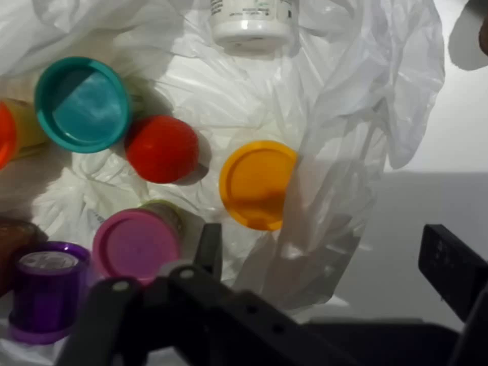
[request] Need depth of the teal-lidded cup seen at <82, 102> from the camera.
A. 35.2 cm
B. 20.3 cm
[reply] B.
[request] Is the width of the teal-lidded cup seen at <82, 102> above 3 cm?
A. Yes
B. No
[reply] A.
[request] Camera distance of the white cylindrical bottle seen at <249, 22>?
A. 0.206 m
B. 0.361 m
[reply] A.
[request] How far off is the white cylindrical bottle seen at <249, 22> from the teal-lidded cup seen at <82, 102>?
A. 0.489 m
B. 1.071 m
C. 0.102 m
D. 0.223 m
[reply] C.
